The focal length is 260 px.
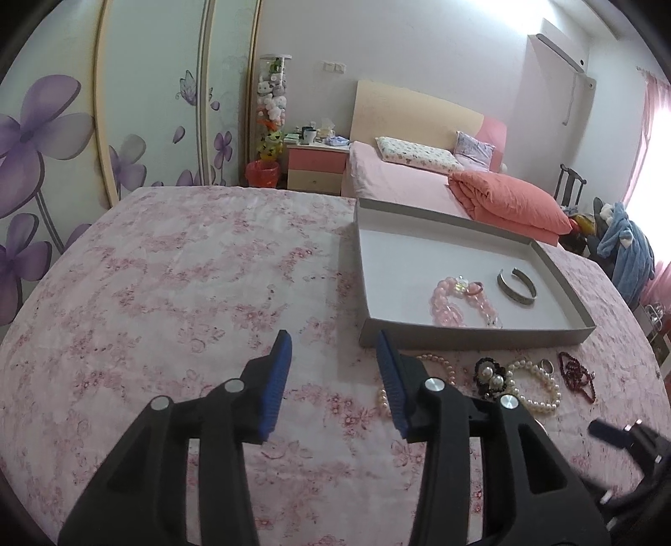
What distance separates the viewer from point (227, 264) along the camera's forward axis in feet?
0.827

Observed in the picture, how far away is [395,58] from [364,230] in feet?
7.014

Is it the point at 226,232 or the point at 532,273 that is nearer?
the point at 226,232

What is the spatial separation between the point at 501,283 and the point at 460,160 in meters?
1.984

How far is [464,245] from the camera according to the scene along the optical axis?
34.4 cm

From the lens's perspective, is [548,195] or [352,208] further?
[548,195]

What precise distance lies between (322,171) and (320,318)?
1.843 metres

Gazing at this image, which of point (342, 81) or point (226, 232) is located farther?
point (342, 81)

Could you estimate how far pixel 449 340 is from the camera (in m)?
0.191

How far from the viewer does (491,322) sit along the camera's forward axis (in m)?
0.226

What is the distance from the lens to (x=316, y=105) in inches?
71.46

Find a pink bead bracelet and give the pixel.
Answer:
(451, 300)

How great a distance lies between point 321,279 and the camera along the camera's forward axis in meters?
0.253

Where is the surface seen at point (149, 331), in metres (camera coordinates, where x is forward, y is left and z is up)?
(0.174, 0.157, -0.049)

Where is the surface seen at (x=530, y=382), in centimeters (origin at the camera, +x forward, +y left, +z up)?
(17.9, -18.9, -10.5)

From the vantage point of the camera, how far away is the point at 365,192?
1241 millimetres

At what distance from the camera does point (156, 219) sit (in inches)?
11.94

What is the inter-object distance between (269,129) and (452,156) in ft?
4.933
